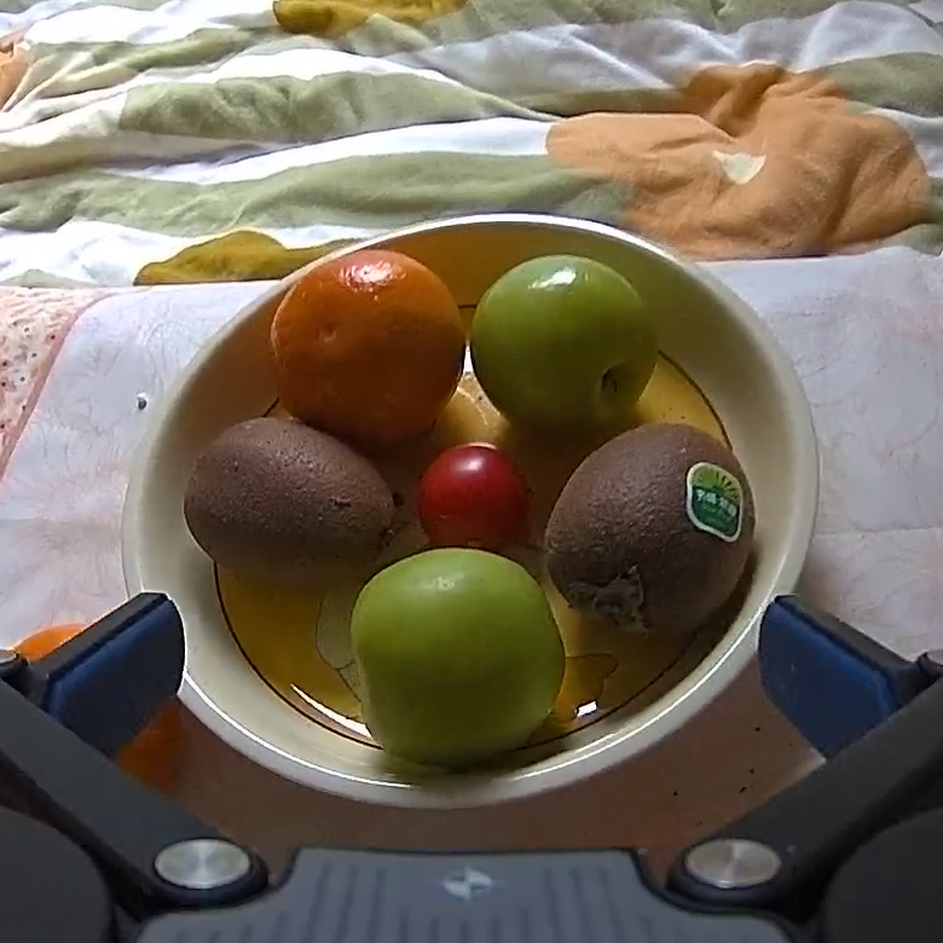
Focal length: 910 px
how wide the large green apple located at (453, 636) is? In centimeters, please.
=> approximately 4.7 centimetres
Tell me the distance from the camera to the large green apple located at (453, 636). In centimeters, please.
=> approximately 19.4 centimetres
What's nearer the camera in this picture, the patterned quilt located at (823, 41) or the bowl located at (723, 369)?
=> the bowl
